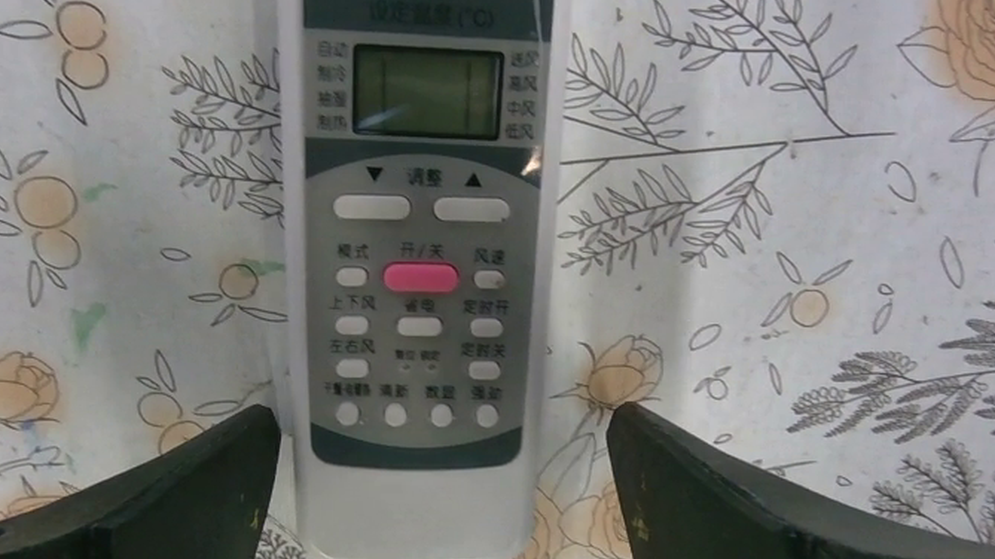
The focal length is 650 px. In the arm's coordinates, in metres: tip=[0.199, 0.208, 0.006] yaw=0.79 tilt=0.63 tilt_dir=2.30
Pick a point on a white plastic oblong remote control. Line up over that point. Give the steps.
White plastic oblong remote control: pixel (424, 72)
Spot straight below the gripper: (442, 419)
Gap right in the image ≈ -0.002 m
Gap up in the image ≈ 0.074 m
Image right, in the arm's axes = (cos(yaw), sin(yaw)) = (cos(0.79), sin(0.79)) = (0.704, 0.710)
Image up, in the arm's axes = (-sin(yaw), cos(yaw)) = (-0.710, 0.704)
Move = gap right · image right + gap up · image up = -0.002 · (0.704, 0.710) + 0.074 · (-0.710, 0.704) = (-0.054, 0.051) m
Goal = tip + move = (0.199, 0.208) + (-0.054, 0.051) = (0.145, 0.259) m
Distance to move = √((-0.054)² + 0.051²) = 0.074 m
Lined up to begin with (within 0.02 m)? 0.074 ≥ 0.02, so no
